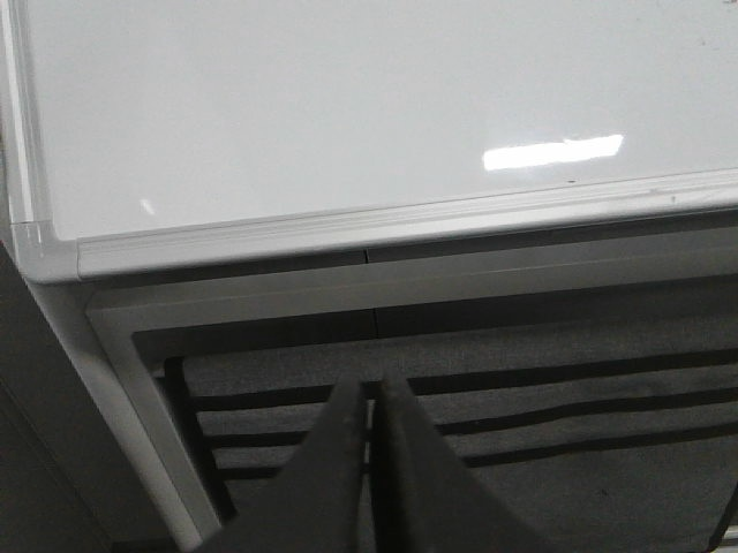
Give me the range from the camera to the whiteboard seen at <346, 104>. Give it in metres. About 0.267m
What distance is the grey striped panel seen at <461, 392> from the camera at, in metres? About 0.374m
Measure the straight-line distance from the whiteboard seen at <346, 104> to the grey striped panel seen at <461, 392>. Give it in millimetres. About 206mm
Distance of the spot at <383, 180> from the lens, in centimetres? About 26.9cm
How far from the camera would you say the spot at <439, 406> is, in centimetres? About 38.0cm
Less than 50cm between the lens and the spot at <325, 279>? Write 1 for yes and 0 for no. 1
